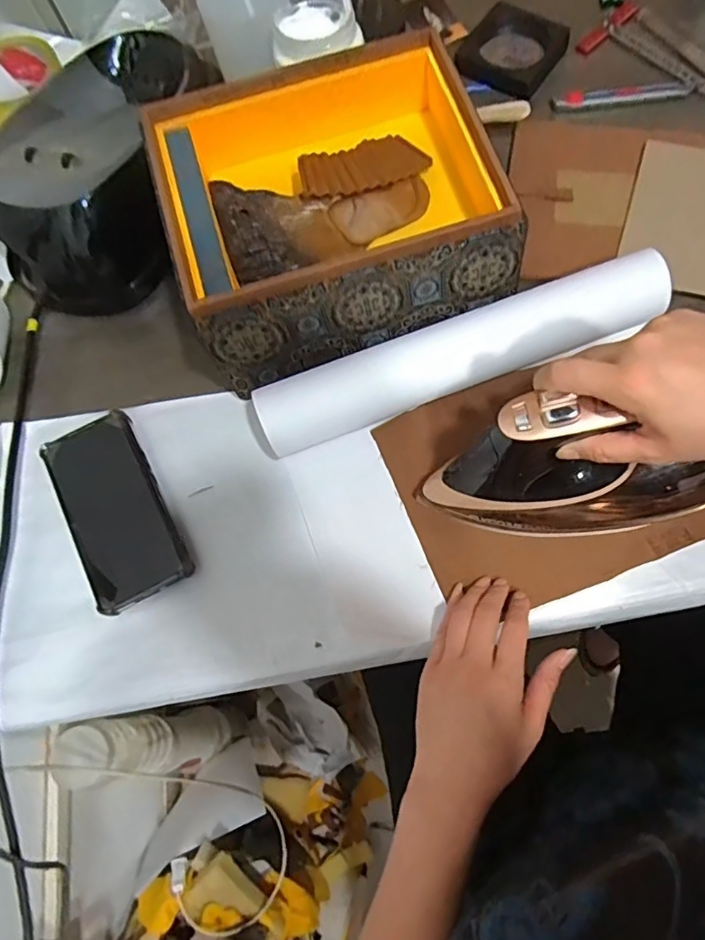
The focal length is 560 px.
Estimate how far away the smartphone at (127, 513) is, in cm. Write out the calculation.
Edges: (75, 429), (152, 595)
Actual size across the line of sight ≈ 15.1 cm
Apparent size = √((152 - 75)² + (595 - 429)²) = 183 px
Distance from the camera = focal length · actual size / apparent size = 560 · 15.1 / 183 = 46.2 cm
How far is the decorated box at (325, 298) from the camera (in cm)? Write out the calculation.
Edges: (171, 260), (490, 141)
Actual size across the line of sight ≈ 28.7 cm
Apparent size = √((490 - 171)² + (260 - 141)²) = 340 px
Distance from the camera = focal length · actual size / apparent size = 560 · 28.7 / 340 = 47.3 cm
